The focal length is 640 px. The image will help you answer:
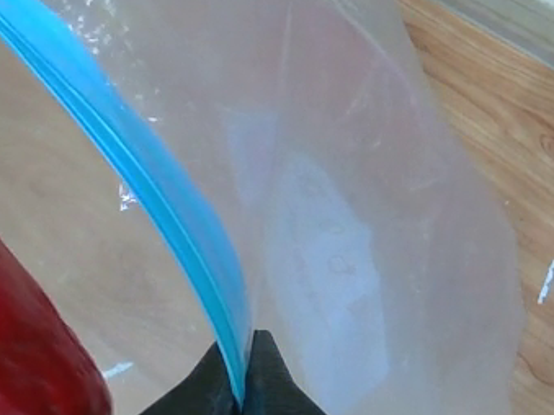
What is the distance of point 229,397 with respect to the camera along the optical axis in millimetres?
98

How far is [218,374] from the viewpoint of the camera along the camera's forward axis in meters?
0.108

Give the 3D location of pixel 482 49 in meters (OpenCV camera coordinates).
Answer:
(0.116, -0.088, 0.366)

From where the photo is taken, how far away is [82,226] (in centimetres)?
36.4

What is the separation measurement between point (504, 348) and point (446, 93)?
0.473 ft

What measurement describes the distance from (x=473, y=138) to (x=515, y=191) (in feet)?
0.124

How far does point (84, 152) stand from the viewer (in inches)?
14.59

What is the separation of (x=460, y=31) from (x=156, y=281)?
0.222 meters

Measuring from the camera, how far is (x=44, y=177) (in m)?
0.370

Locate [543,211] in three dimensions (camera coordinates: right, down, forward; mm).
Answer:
(146, 2, 349)

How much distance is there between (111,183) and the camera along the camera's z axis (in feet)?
1.205

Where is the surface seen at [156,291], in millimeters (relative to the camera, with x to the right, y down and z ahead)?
(-68, 48, 355)

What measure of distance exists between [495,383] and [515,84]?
16.6cm

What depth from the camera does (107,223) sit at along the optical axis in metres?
0.363

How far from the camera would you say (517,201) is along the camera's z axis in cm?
35.1

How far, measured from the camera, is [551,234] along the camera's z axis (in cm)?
34.7
